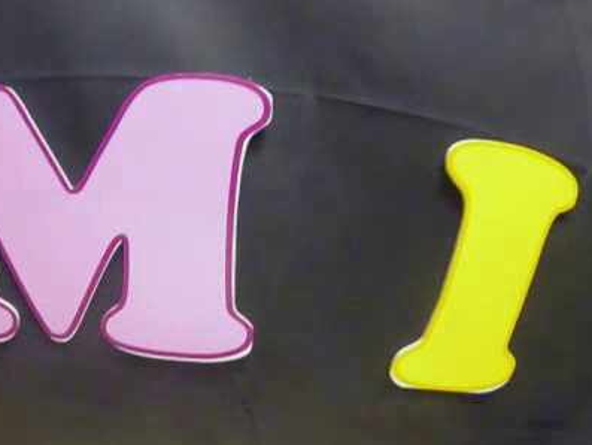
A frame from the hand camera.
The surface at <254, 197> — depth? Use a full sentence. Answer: Looking through the camera, the surface at <254, 197> is about 41.7 centimetres away.
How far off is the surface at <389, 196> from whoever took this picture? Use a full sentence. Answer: The photo places the surface at <389, 196> at a depth of 43.5 centimetres.
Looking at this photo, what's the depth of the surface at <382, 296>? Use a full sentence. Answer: Judging by eye, the surface at <382, 296> is 45.0 centimetres from the camera.
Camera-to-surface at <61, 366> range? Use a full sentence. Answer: The distance from the camera to the surface at <61, 366> is 42.0 centimetres.
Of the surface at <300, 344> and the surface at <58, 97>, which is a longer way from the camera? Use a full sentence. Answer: For the surface at <300, 344> versus the surface at <58, 97>, the deeper object is the surface at <300, 344>.
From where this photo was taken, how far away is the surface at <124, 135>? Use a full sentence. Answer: The photo places the surface at <124, 135> at a depth of 39.1 centimetres.
